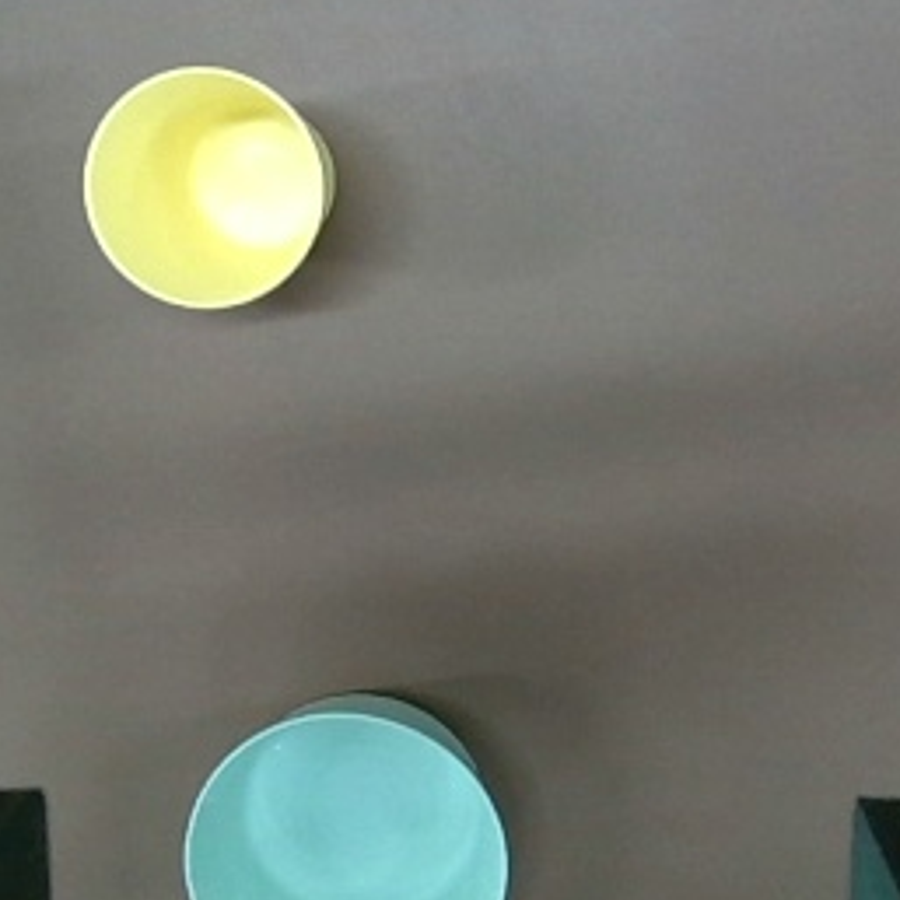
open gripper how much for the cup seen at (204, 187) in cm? Approximately 8.6 cm.
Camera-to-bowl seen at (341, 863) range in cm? Approximately 54.9 cm.
